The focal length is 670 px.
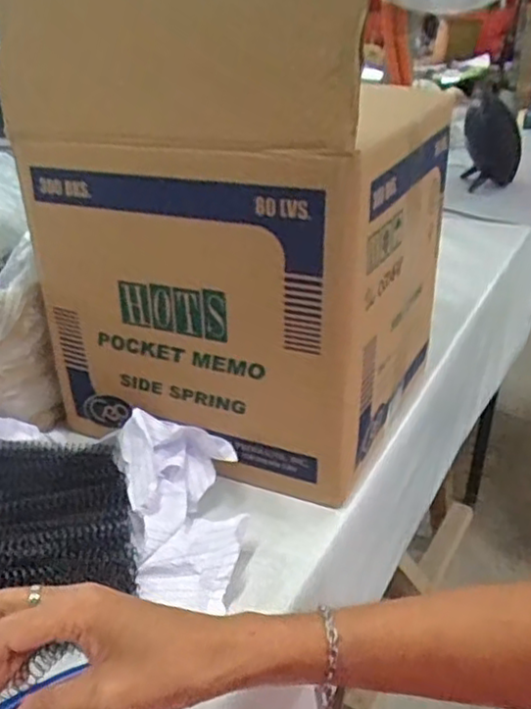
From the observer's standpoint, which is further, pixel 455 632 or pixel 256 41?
pixel 256 41

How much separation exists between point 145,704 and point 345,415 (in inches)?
10.88

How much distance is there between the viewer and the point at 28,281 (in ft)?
1.960

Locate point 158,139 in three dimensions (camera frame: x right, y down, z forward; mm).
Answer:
(-77, -153, 488)

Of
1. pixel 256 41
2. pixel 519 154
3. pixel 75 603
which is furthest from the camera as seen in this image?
pixel 519 154

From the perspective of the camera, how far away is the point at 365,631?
1.175 ft

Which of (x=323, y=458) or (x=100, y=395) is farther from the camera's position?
(x=100, y=395)

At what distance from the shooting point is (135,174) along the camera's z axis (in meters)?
0.507

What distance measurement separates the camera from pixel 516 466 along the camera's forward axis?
1.791 m

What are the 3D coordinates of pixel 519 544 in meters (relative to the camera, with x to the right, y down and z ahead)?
(0.588, 0.442, 1.566)

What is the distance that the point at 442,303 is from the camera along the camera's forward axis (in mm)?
919

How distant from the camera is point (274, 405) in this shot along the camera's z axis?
1.777 ft

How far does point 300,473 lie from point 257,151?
26.0 centimetres

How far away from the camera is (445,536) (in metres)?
1.370

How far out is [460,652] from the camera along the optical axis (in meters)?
0.357

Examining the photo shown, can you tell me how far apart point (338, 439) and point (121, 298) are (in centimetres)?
21.3

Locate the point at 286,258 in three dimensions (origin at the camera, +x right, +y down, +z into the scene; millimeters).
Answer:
(14, -67, 477)

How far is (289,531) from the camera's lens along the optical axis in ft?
1.778

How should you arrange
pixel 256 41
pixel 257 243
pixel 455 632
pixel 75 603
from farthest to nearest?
pixel 257 243
pixel 256 41
pixel 455 632
pixel 75 603

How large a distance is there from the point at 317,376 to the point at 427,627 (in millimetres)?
207

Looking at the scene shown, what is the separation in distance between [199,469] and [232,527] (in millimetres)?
71

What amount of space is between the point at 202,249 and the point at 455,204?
1166 millimetres
